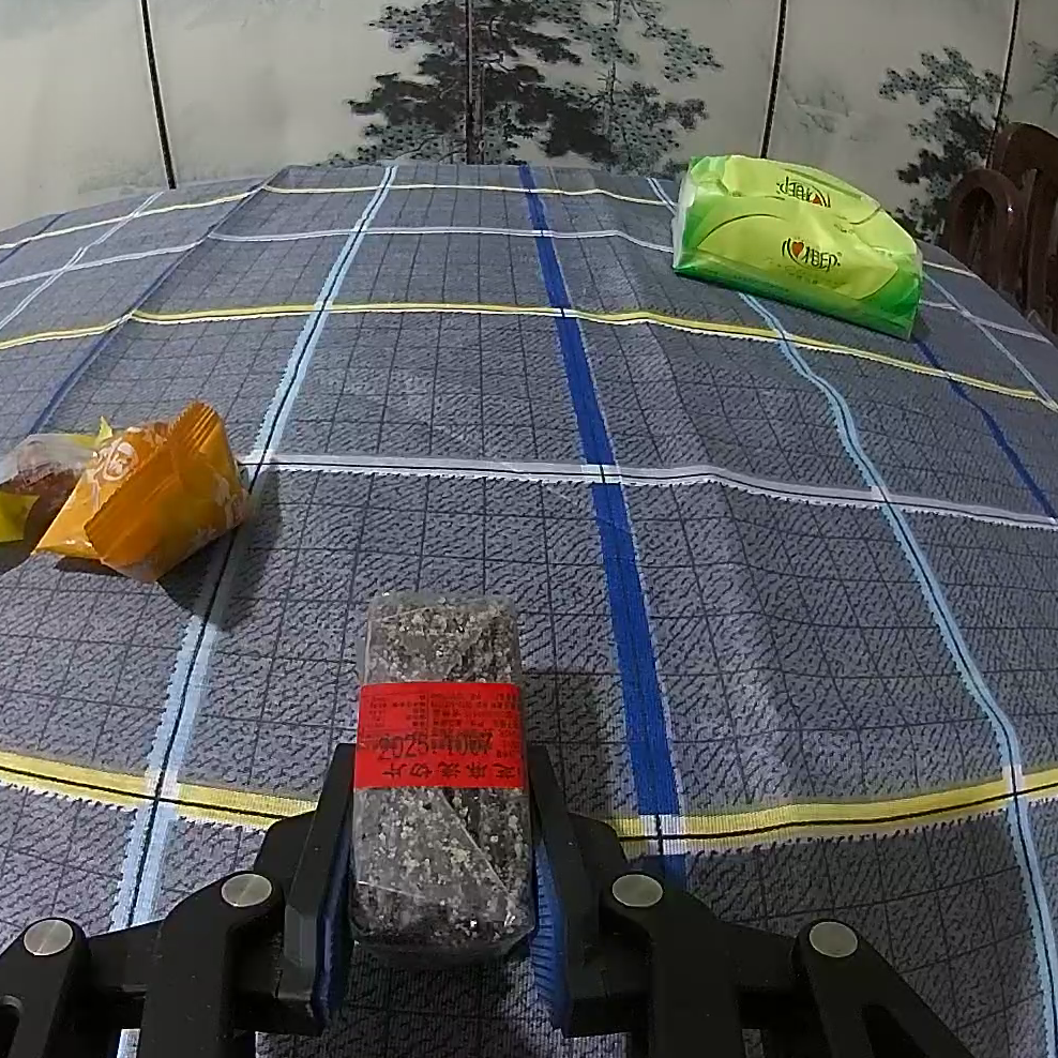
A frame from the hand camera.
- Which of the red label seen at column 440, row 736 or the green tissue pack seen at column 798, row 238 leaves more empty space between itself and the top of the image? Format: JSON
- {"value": "the red label"}
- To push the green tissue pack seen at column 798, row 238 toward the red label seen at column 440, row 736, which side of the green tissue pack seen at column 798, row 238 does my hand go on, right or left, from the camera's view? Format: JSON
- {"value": "right"}
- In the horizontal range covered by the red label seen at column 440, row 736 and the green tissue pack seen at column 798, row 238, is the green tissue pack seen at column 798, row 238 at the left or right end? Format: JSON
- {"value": "right"}
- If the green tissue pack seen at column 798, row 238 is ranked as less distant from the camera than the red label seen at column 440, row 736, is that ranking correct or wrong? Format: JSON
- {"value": "wrong"}
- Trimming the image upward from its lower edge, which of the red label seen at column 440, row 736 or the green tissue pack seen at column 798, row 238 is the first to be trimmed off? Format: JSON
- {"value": "the red label"}
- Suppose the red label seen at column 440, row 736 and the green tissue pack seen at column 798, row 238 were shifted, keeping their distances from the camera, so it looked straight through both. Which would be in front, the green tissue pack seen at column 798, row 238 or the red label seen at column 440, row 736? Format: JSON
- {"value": "the red label"}
